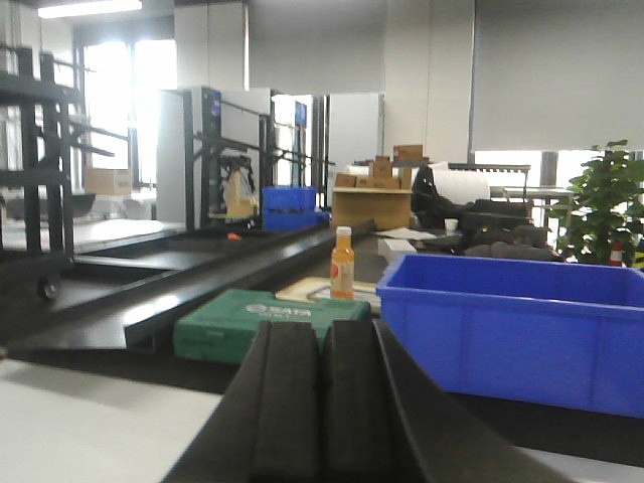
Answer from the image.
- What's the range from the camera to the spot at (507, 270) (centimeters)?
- 108.0 cm.
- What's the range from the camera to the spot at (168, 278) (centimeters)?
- 149.1 cm.
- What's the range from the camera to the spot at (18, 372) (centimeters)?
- 97.8 cm.
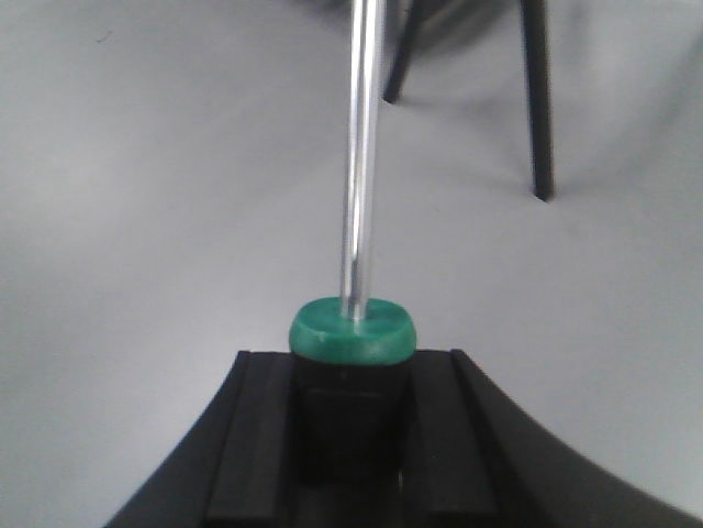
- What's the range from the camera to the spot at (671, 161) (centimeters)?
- 147.1 cm.
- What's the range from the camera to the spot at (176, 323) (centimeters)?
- 133.9 cm.
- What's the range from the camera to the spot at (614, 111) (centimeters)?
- 157.7 cm.
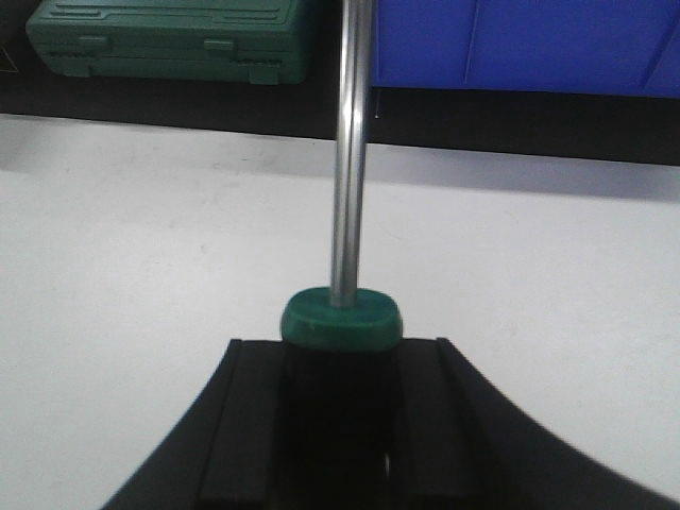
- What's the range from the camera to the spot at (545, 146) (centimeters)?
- 60.5 cm.
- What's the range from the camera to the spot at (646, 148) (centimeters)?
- 58.5 cm.
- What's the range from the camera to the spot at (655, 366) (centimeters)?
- 46.1 cm.
